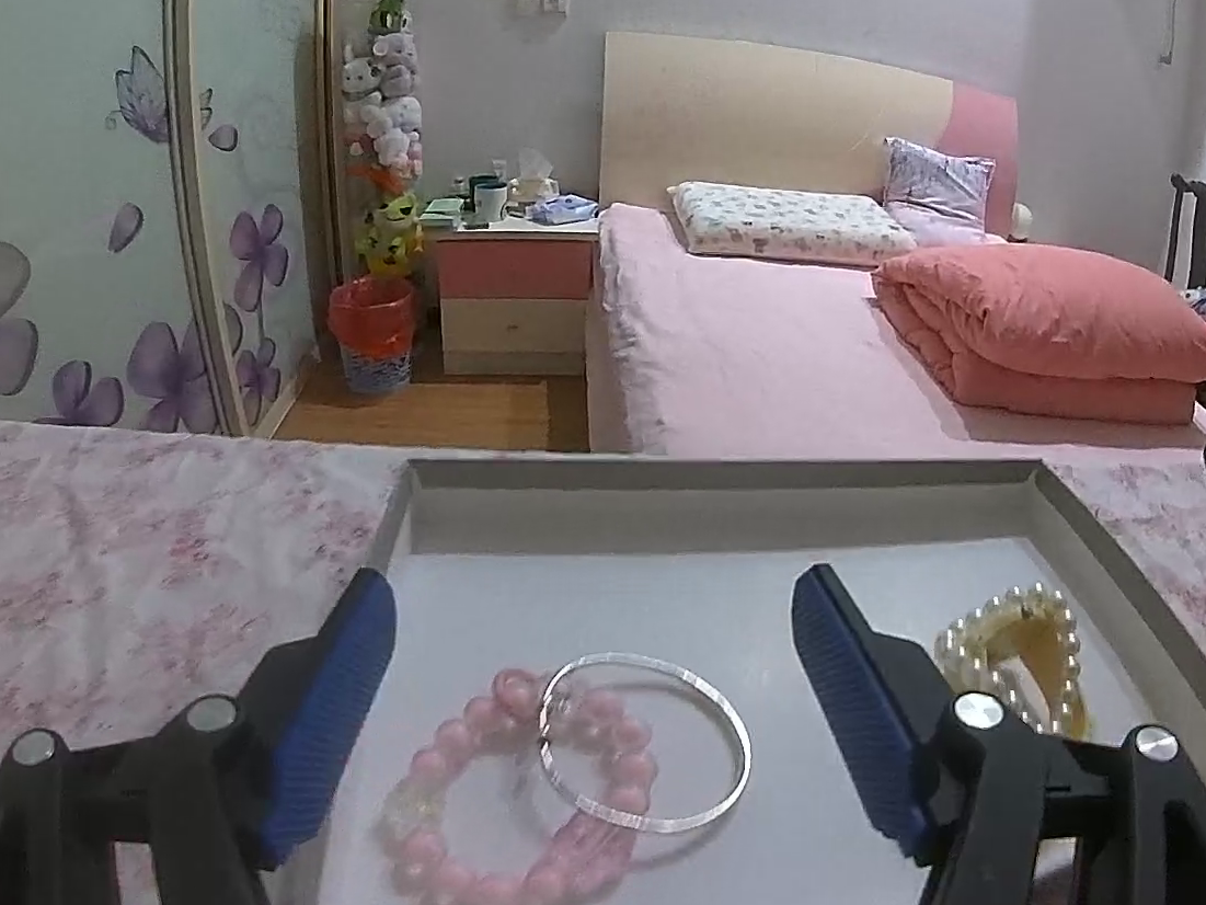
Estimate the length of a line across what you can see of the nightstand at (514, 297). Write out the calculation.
Real size ≈ 45.5 cm
Endpoints: (514, 221), (514, 375)
Size in the image = 375 − 221 = 154 px
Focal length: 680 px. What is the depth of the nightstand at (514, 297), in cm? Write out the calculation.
Distance = focal length × real size / size in the image = 680 × 45.5 / 154 = 200.9 cm
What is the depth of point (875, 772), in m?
0.069
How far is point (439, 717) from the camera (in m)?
0.210
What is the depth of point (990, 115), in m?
1.885
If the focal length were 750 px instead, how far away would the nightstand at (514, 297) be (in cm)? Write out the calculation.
Distance = focal length × real size / size in the image = 750 × 45.5 / 154 = 221.6 cm
